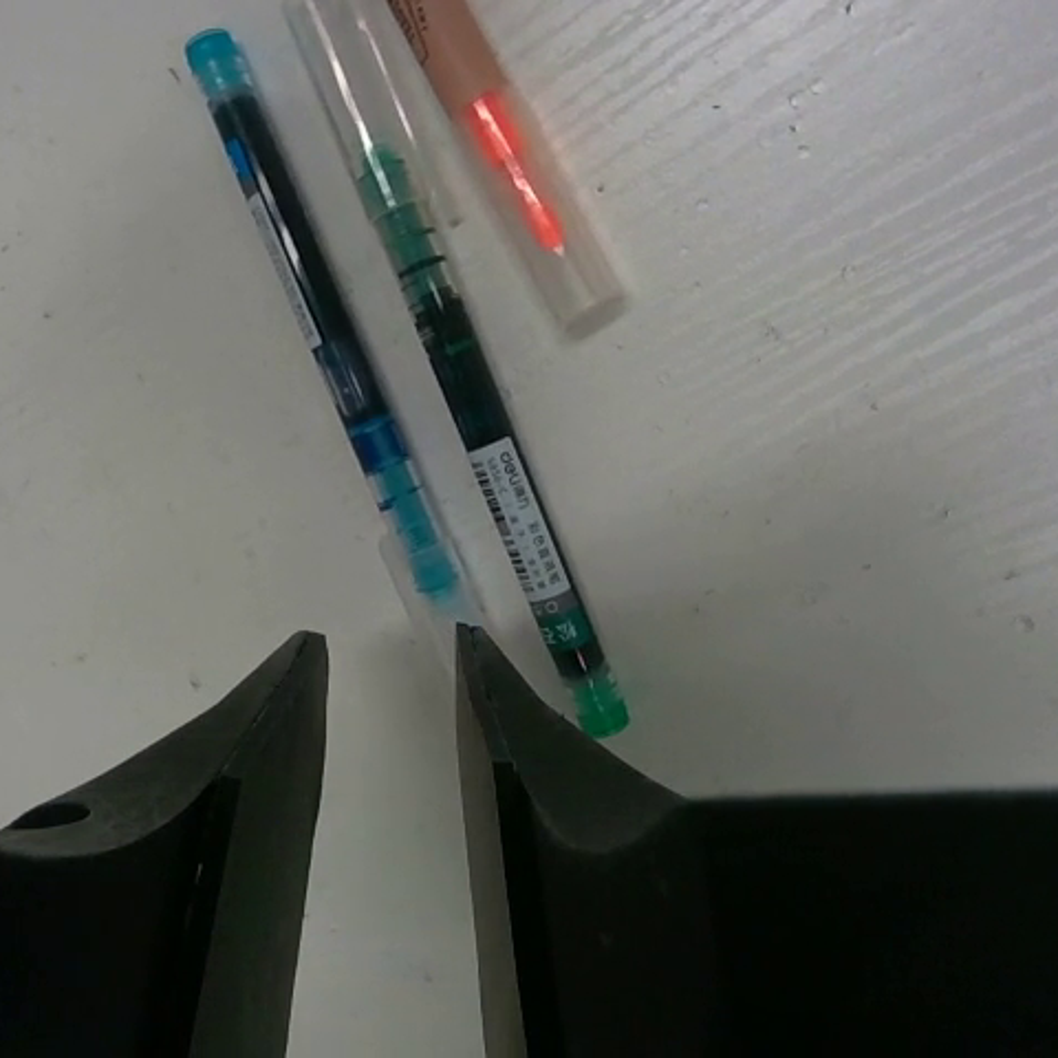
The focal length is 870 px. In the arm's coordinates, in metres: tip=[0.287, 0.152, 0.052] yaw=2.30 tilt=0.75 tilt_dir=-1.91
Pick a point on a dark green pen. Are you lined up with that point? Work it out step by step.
Dark green pen: at (474, 389)
Where the gripper would land if lowered straight down: (442, 608)
Error right in the picture ≈ 0.008 m
Error up in the picture ≈ 0.043 m
Picture right, in the arm's axes = (cos(yaw), sin(yaw)) = (cos(2.30), sin(2.30)) = (-0.666, 0.746)
Picture up, in the arm's axes = (-sin(yaw), cos(yaw)) = (-0.746, -0.666)
Move = error right × picture right + error up × picture up = 0.008 × (-0.666, 0.746) + 0.043 × (-0.746, -0.666) = (-0.037, -0.023) m
New position = tip + move = (0.287, 0.152) + (-0.037, -0.023) = (0.250, 0.129) m
Length of the move = √((-0.037)² + (-0.023)²) = 0.044 m
Lined up (within 0.02 m)? 0.044 ≥ 0.02, so no
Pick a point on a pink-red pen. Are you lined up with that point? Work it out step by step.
Pink-red pen: at (508, 131)
Where the gripper would land if lowered straight down: (442, 608)
Error right in the picture ≈ 0.014 m
Error up in the picture ≈ 0.084 m
Picture right, in the arm's axes = (cos(yaw), sin(yaw)) = (cos(2.30), sin(2.30)) = (-0.666, 0.746)
Picture up, in the arm's axes = (-sin(yaw), cos(yaw)) = (-0.746, -0.666)
Move = error right × picture right + error up × picture up = 0.014 × (-0.666, 0.746) + 0.084 × (-0.746, -0.666) = (-0.072, -0.046) m
New position = tip + move = (0.287, 0.152) + (-0.072, -0.046) = (0.215, 0.106) m
Length of the move = √((-0.072)² + (-0.046)²) = 0.085 m
Lined up (within 0.02 m)? 0.085 ≥ 0.02, so no
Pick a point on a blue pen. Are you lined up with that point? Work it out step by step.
Blue pen: at (318, 309)
Where the gripper would land if lowered straight down: (442, 608)
Error right in the picture ≈ -0.022 m
Error up in the picture ≈ 0.058 m
Picture right, in the arm's axes = (cos(yaw), sin(yaw)) = (cos(2.30), sin(2.30)) = (-0.666, 0.746)
Picture up, in the arm's axes = (-sin(yaw), cos(yaw)) = (-0.746, -0.666)
Move = error right × picture right + error up × picture up = -0.022 × (-0.666, 0.746) + 0.058 × (-0.746, -0.666) = (-0.029, -0.055) m
New position = tip + move = (0.287, 0.152) + (-0.029, -0.055) = (0.258, 0.097) m
Length of the move = √((-0.029)² + (-0.055)²) = 0.062 m
Lined up (within 0.02 m)? 0.062 ≥ 0.02, so no
